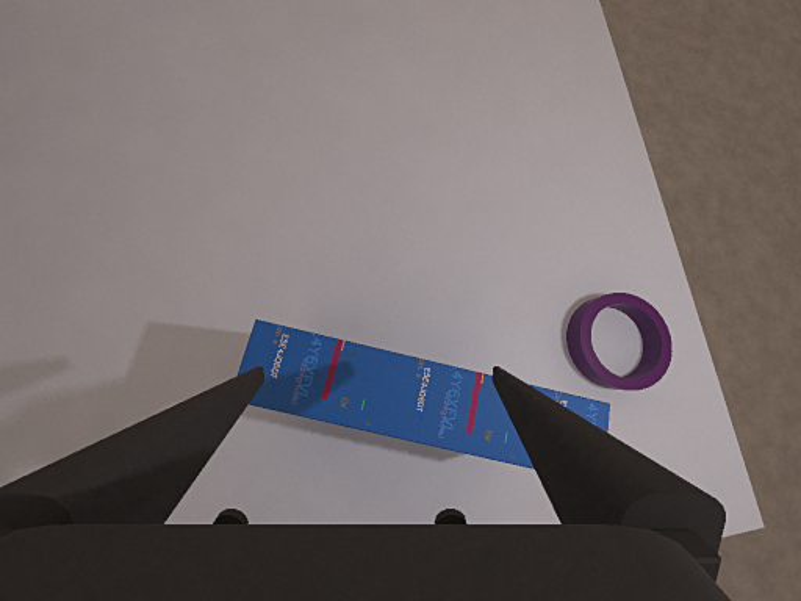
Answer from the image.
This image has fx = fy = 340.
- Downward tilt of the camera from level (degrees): 77 degrees
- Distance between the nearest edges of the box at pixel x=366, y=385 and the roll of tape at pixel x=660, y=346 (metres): 0.069 metres
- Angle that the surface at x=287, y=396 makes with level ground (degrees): 0 degrees
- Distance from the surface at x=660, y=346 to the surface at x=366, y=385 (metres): 0.320 metres
